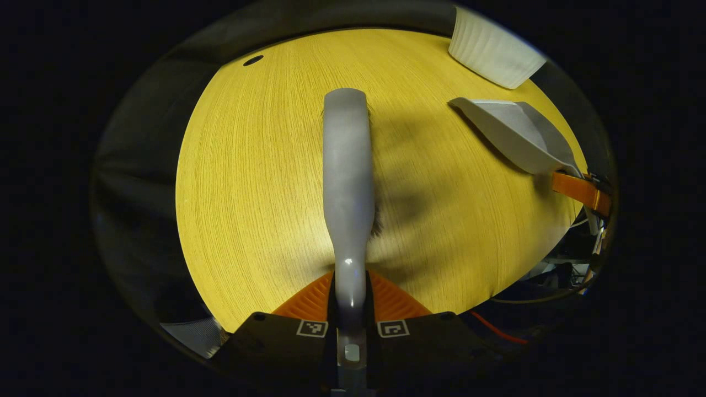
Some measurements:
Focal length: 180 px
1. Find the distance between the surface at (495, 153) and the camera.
157 mm
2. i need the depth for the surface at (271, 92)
162 mm
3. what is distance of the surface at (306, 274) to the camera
149 mm
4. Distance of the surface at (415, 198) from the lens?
153 mm
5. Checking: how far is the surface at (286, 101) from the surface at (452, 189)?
211 mm
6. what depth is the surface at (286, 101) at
161 mm
